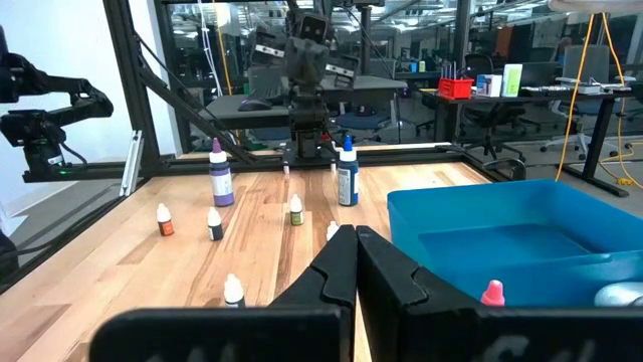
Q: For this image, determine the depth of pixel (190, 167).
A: 75.5 cm from the camera.
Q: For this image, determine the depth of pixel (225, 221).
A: 53.2 cm from the camera.
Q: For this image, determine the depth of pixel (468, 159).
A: 76.5 cm from the camera.
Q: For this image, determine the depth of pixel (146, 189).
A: 67.9 cm from the camera.
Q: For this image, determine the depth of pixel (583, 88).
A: 277.3 cm from the camera.
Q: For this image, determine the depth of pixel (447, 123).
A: 312.0 cm from the camera.
